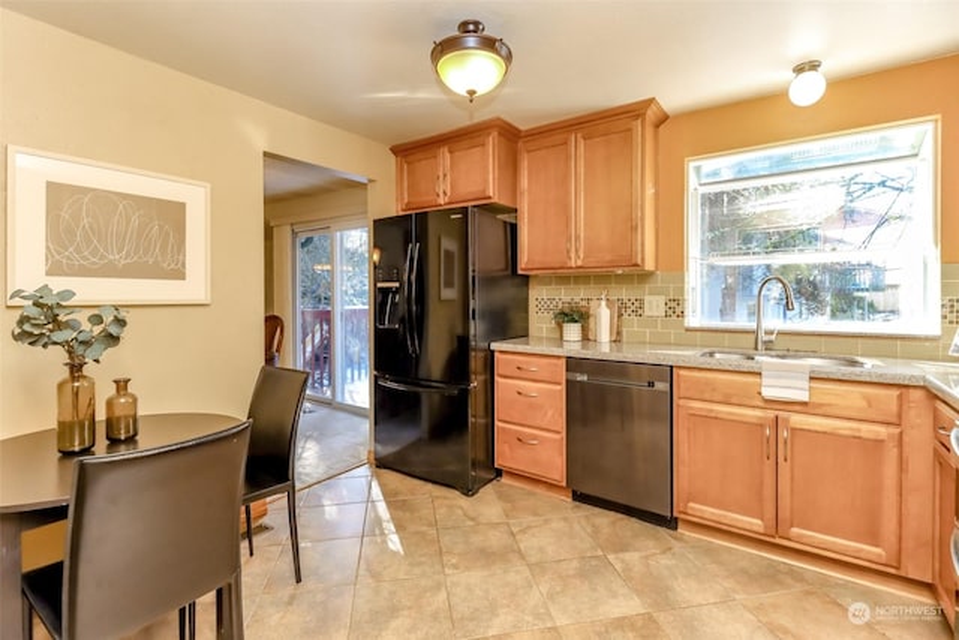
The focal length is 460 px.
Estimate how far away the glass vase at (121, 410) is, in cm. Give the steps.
Endpoints: (121, 377), (120, 442)
True size ≈ 23.6 cm
Size in the image = √((121 - 120)² + (442 - 377)²) = 65 px
Depth = focal length × true size / size in the image = 460 × 23.6 / 65 = 167.0 cm
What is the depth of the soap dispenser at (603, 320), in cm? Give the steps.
Endpoints: (604, 292), (603, 343)
True size ≈ 33.2 cm
Size in the image = √((604 - 603)² + (343 - 292)²) = 51 px
Depth = focal length × true size / size in the image = 460 × 33.2 / 51 = 299.5 cm
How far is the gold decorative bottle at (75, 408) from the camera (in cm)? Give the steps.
Endpoints: (75, 362), (75, 454)
True size ≈ 31.3 cm
Size in the image = 454 - 362 = 92 px
Depth = focal length × true size / size in the image = 460 × 31.3 / 92 = 156.5 cm
